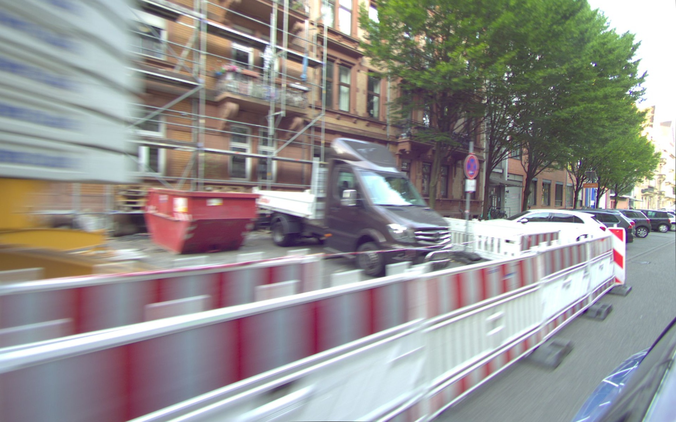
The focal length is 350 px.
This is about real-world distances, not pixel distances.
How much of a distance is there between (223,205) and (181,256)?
1.42m

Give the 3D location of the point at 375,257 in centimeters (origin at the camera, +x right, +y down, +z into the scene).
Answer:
(86, 98, 709)

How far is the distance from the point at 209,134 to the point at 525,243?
10.6 m

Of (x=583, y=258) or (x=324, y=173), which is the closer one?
(x=583, y=258)

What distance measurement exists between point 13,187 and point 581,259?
6.14 m

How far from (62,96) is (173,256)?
5765 mm

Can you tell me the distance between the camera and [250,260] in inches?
298

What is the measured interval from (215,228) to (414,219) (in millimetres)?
4522

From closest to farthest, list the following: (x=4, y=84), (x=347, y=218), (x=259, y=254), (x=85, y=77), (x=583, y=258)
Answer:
1. (x=4, y=84)
2. (x=85, y=77)
3. (x=583, y=258)
4. (x=347, y=218)
5. (x=259, y=254)

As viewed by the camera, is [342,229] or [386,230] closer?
[386,230]

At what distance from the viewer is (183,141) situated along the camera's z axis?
10984 mm

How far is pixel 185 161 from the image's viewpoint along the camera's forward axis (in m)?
12.1

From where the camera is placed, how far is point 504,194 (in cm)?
2848

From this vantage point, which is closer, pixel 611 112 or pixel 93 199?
pixel 93 199

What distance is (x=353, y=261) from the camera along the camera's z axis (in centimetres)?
846

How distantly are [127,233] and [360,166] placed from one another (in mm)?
7460

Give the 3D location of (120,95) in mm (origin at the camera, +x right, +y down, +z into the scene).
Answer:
(-1848, -932, 3035)

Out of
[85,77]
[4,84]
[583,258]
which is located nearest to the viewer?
[4,84]

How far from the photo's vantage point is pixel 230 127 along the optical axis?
13.0 metres

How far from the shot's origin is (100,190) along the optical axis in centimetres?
1053

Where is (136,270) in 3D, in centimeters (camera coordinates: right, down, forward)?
(-347, 108, 614)

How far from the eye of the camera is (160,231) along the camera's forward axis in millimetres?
9011

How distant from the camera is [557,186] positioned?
35786 millimetres
